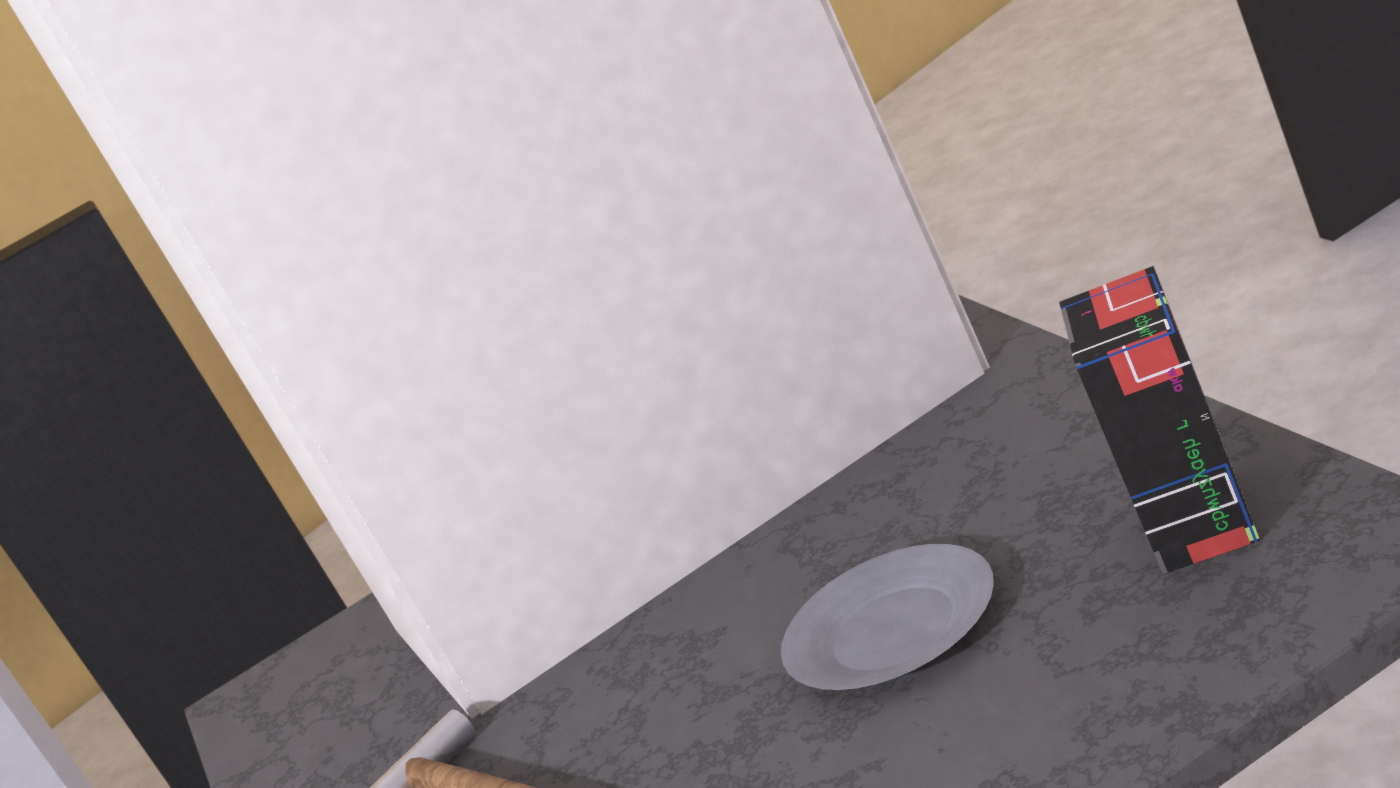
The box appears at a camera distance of 1.25 m.
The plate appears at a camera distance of 1.40 m.
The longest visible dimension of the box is 0.19 m.
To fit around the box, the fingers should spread 0.06 m.
